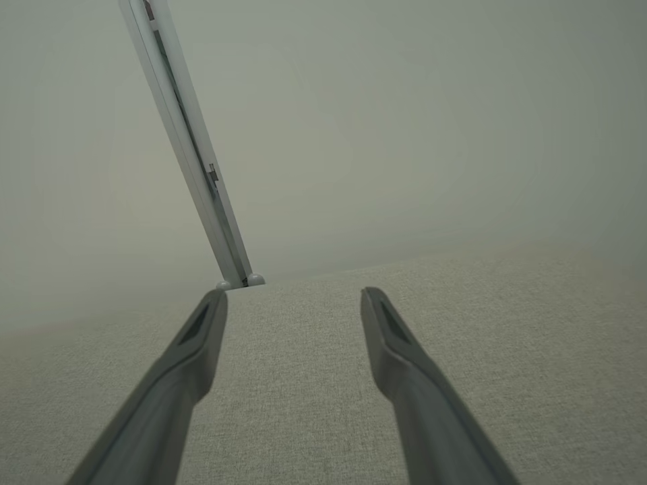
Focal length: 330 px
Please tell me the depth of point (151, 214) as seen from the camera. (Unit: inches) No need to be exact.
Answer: about 27 in
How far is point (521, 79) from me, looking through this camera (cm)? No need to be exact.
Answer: about 60 cm
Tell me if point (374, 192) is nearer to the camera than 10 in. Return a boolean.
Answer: false
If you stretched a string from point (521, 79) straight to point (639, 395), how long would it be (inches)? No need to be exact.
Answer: about 21 in
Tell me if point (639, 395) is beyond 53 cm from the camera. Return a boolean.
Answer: false
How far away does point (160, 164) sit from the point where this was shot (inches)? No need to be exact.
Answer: about 25 in
